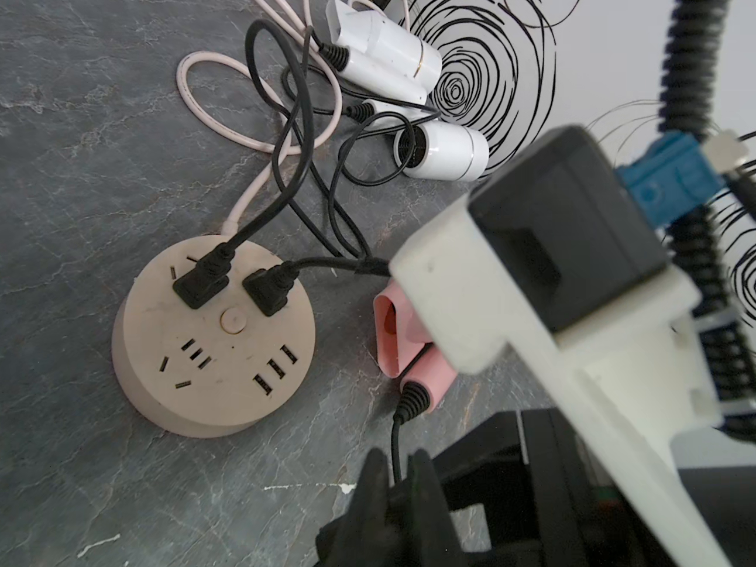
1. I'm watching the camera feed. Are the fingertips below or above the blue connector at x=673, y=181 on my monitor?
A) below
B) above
A)
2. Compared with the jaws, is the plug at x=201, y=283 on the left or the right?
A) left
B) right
A)
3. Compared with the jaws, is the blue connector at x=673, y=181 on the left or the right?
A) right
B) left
A)
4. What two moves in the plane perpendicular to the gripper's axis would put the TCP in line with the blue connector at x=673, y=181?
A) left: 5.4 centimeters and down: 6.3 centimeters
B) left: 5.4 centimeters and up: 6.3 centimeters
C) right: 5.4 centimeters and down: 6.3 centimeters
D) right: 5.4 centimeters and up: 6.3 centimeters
D)
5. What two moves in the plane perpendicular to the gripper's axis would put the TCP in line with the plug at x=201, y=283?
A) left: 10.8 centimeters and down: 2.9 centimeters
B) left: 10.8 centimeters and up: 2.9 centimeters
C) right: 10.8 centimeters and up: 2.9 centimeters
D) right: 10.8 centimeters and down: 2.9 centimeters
A)
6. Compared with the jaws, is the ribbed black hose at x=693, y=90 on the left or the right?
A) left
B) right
B)
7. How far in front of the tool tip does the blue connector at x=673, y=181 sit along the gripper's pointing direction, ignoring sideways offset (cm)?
1.1 centimeters
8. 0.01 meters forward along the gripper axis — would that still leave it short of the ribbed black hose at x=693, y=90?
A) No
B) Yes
B)
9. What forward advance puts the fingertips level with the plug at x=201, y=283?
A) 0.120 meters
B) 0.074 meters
A)
